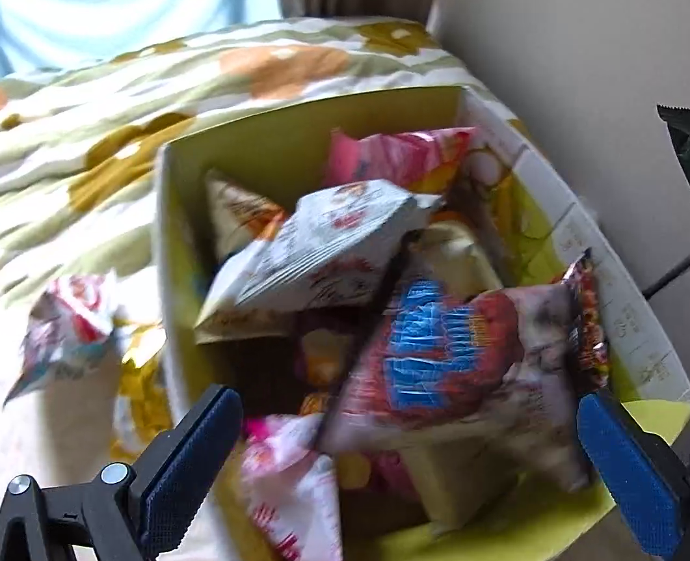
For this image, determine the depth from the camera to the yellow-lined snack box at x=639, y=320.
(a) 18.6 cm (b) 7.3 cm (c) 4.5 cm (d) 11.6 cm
(a)
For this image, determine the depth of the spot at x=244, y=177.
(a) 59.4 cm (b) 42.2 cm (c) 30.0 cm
(c)
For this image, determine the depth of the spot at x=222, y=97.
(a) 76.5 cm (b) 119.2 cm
(a)
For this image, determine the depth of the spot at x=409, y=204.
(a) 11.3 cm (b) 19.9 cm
(b)
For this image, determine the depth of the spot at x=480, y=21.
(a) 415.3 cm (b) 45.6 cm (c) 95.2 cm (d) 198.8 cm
(c)
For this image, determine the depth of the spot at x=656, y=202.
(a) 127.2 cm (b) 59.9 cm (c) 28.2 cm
(b)
